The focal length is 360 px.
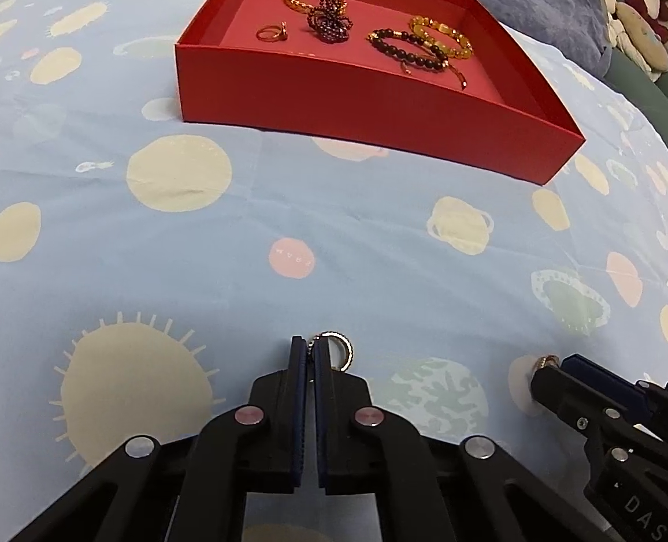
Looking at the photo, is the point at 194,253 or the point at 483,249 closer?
the point at 194,253

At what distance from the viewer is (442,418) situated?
0.132 m

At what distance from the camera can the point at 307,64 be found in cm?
14.0

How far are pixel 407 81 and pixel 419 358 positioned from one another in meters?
0.125

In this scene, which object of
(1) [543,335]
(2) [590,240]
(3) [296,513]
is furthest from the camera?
(2) [590,240]

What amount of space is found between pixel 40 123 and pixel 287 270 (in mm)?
180

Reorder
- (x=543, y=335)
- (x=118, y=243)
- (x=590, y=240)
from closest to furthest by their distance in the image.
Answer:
1. (x=118, y=243)
2. (x=543, y=335)
3. (x=590, y=240)

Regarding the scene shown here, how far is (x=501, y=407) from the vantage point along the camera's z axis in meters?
0.140

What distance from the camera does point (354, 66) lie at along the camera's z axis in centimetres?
14.1

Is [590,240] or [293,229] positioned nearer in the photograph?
[293,229]

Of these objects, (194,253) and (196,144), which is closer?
(194,253)

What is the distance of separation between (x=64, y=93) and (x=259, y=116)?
0.463 feet

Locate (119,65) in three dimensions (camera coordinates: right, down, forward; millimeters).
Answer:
(-145, -140, 180)

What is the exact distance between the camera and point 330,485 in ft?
0.220

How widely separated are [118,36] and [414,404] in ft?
1.036

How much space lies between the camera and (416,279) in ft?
0.519

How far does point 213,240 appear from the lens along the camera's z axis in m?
0.143

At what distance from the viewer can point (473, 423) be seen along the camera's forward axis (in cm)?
13.4

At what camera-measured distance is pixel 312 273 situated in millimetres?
148

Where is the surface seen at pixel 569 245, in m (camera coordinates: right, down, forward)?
(0.156, -0.015, 0.197)

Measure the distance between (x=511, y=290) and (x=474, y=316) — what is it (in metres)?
0.031

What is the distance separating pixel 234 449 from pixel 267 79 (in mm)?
151

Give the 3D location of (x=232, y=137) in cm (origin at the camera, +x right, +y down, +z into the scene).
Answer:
(-5.2, -7.0, 17.0)
